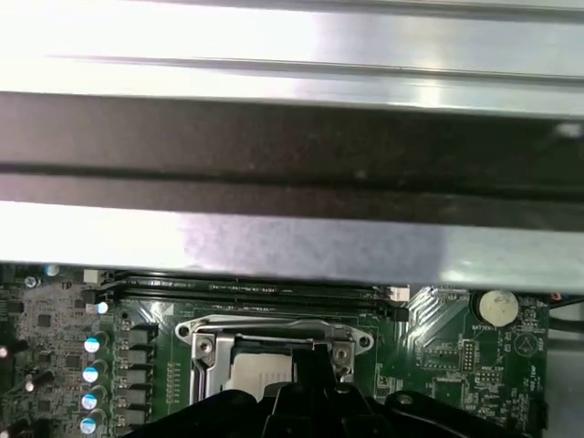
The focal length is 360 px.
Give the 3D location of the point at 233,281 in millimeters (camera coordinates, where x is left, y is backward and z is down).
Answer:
(29, -185, 30)

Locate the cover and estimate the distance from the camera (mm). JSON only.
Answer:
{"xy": [273, 330], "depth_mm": 185}

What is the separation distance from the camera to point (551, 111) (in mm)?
212

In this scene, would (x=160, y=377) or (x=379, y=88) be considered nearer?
(x=160, y=377)

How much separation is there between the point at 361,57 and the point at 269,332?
0.536ft

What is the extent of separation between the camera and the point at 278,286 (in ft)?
0.611

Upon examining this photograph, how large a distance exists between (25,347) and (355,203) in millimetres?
220

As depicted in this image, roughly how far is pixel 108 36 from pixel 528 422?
31.7 centimetres

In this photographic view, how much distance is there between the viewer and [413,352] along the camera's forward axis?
18.8 centimetres

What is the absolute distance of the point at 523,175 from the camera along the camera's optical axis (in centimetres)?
3.7

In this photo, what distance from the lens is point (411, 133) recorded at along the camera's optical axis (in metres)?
0.037

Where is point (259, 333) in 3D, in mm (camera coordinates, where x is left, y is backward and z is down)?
(16, -184, 56)

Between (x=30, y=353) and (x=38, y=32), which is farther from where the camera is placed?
(x=38, y=32)

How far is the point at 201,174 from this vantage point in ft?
0.124

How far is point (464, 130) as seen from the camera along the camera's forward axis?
0.037m

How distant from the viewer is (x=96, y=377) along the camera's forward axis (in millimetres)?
181

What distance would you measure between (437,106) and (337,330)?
0.464ft

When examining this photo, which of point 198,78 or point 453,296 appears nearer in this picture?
point 453,296

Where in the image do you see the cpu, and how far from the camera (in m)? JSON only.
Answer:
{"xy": [259, 370], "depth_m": 0.181}
